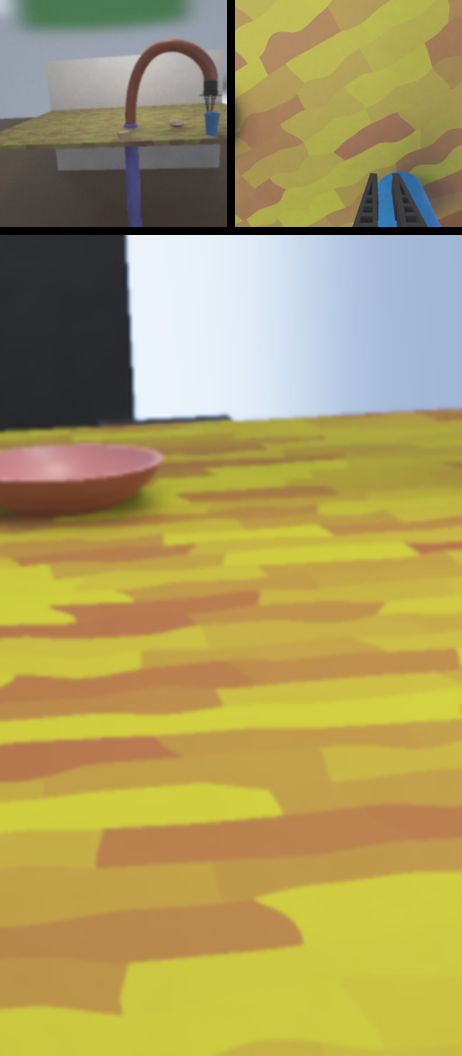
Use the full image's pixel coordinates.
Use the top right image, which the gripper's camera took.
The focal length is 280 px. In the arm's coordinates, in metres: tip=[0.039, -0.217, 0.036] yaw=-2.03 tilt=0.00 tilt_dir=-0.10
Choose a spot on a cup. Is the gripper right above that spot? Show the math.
Cup: at (390, 226)
Spot straight below the gripper: (379, 125)
Gap right in the picture ≈ 0.006 m
Gap up in the picture ≈ -0.048 m
Picture right, in the arm's axes = (cos(yaw), sin(yaw)) = (cos(-2.03), sin(-2.03)) = (-0.443, -0.896)
Picture up, in the arm's axes = (-sin(yaw), cos(yaw)) = (0.896, -0.443)
Move = gap right × picture right + gap up × picture up = 0.006 × (-0.443, -0.896) + (-0.048) × (0.896, -0.443) = (-0.046, 0.016) m
Target = tip + move = (0.039, -0.217) + (-0.046, 0.016) = (-0.007, -0.201) m
Distance to move = √((-0.046)² + 0.016²) = 0.049 m
Lined up (within 0.02 m)? 0.049 ≥ 0.02, so no
